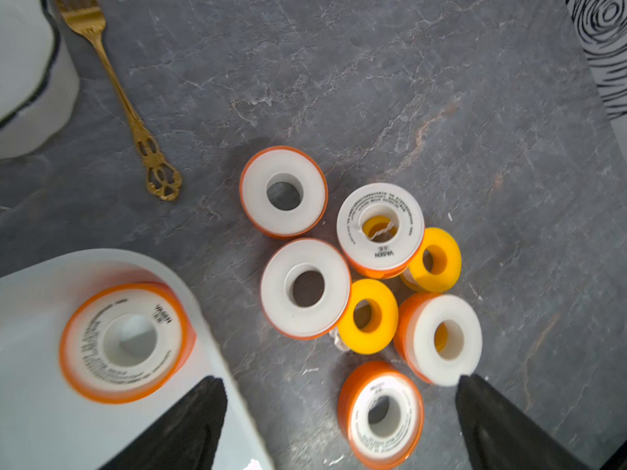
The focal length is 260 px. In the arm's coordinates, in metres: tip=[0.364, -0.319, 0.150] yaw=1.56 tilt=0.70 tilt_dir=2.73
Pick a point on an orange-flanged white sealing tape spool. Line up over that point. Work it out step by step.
Orange-flanged white sealing tape spool: at (385, 436)
Going straight down, the gripper lands at: (296, 335)
Gap right in the picture ≈ 0.079 m
Gap up in the picture ≈ -0.084 m
Picture right, in the arm's axes = (cos(yaw), sin(yaw)) = (cos(1.56), sin(1.56)) = (0.011, 1.000)
Picture up, in the arm's axes = (-sin(yaw), cos(yaw)) = (-1.000, 0.011)
Move = gap right · picture right + gap up · picture up = 0.079 · (0.011, 1.000) + (-0.084) · (-1.000, 0.011) = (0.085, 0.078) m
Goal = tip + move = (0.364, -0.319) + (0.085, 0.078) = (0.449, -0.241) m
Distance to move = √(0.085² + 0.078²) = 0.115 m
Already lined up (within 0.02 m)? 0.115 ≥ 0.02, so no
